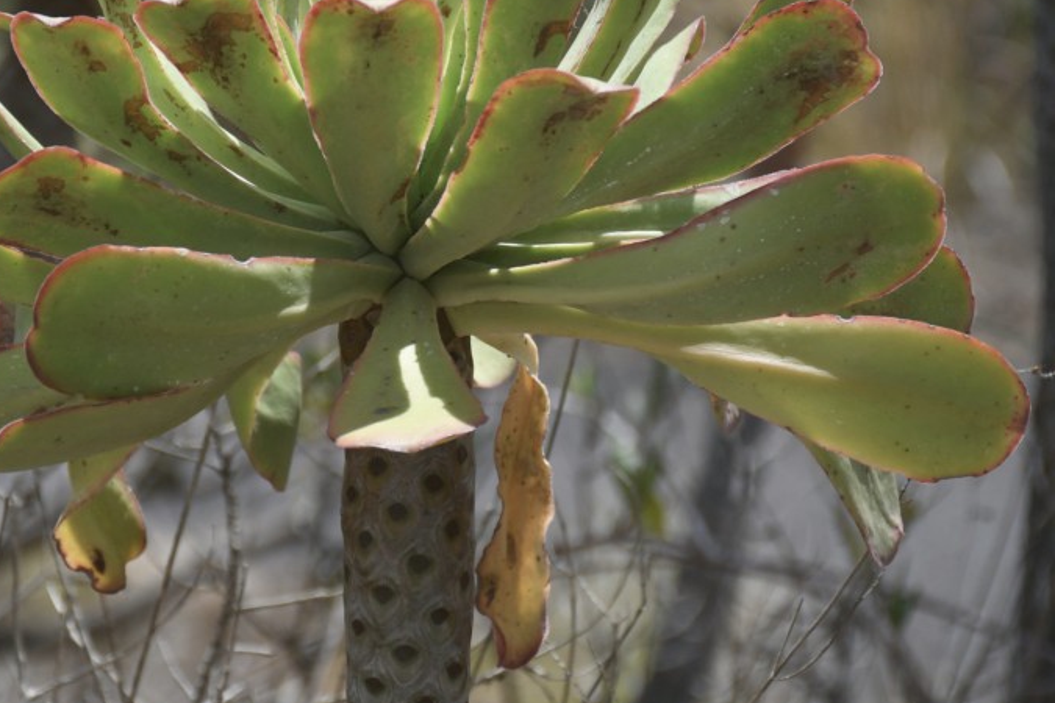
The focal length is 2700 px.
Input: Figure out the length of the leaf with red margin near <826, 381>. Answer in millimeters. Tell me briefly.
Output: I'd put the leaf with red margin near <826, 381> at 155 mm.
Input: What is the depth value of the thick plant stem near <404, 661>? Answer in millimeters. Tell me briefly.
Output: Estimated at 742 mm.
